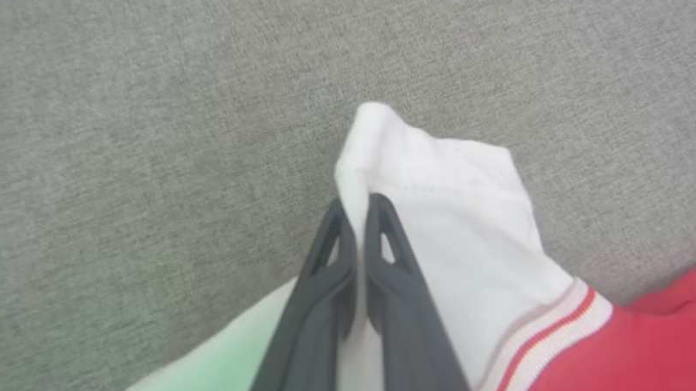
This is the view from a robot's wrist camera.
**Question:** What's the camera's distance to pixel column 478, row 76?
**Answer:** 17.0 cm

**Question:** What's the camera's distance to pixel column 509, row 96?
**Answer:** 16.9 cm

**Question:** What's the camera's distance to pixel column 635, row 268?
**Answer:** 16.3 cm

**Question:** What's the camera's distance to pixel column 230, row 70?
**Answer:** 16.2 cm

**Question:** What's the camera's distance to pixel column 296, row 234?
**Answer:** 15.1 cm

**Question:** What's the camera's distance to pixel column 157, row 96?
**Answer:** 15.8 cm

